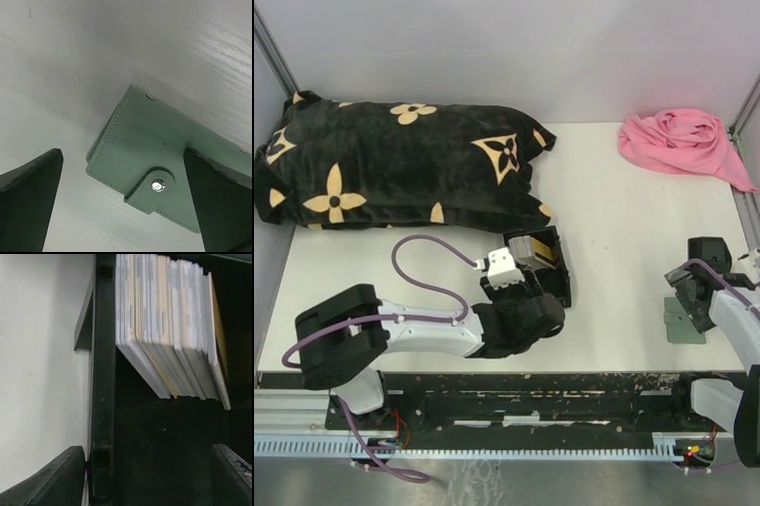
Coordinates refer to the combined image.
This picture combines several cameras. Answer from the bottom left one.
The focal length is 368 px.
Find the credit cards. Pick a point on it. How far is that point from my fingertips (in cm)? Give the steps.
Where the fingertips would meet: pixel (147, 454), depth ≈ 14.9 cm
Credit cards: pixel (169, 314), depth ≈ 19.0 cm
Forward = object depth - fingertip depth = 19.0 - 14.9 = 4.1 cm
Right of the fingertips ≈ 1.1 cm
Down from the fingertips ≈ -6.7 cm
Distance = √(forward² + right² + down²) = √(4.1² + 1.1² + (-6.7)²) = 7.9 cm
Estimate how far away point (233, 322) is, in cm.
25.4
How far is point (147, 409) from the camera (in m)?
0.24
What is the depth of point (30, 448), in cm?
21.2
